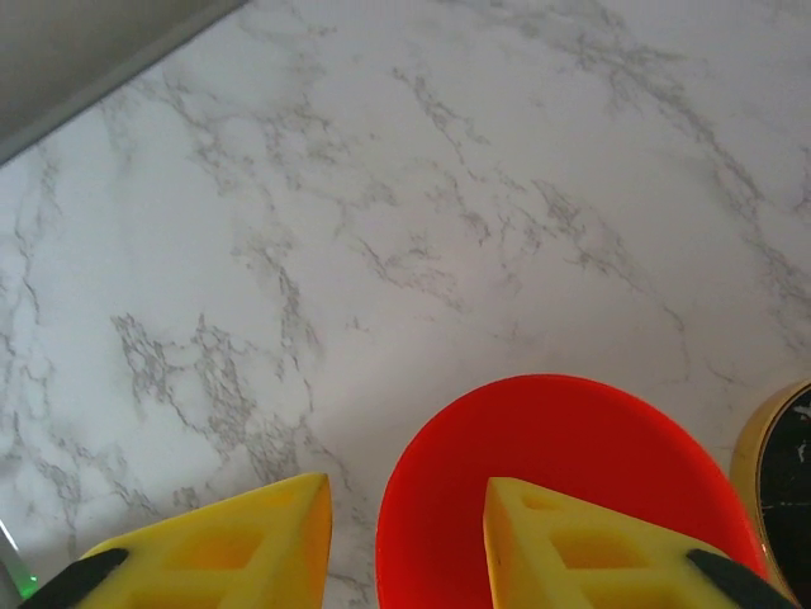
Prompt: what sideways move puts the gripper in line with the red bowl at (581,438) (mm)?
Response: Just about 42mm right.

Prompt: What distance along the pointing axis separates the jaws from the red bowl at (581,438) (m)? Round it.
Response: Still 0.03m.

